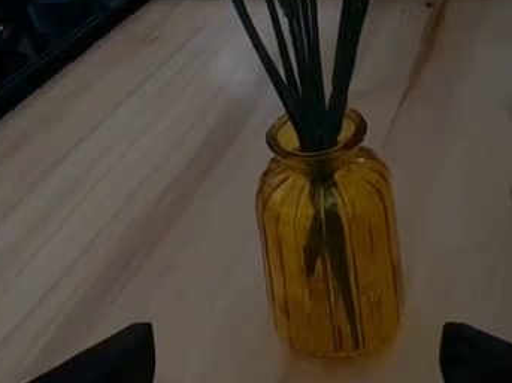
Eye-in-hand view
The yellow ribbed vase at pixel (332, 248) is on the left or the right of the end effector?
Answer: Right
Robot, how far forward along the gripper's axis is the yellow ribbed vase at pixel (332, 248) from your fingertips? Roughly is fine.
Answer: ~90 millimetres
